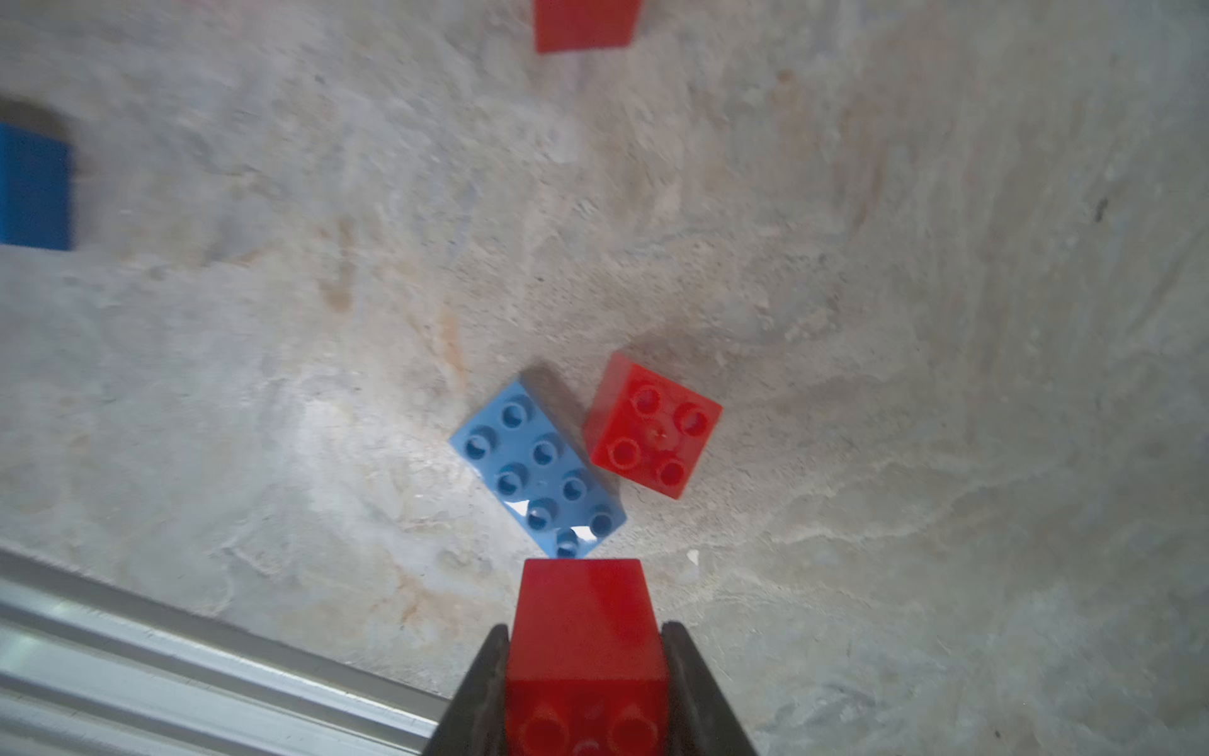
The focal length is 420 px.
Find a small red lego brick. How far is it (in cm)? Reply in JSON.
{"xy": [573, 24], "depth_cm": 12.8}
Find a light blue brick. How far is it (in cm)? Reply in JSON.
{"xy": [510, 442], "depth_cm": 14.6}
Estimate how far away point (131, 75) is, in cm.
13.3
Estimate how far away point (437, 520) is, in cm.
17.1
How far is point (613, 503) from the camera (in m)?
0.152
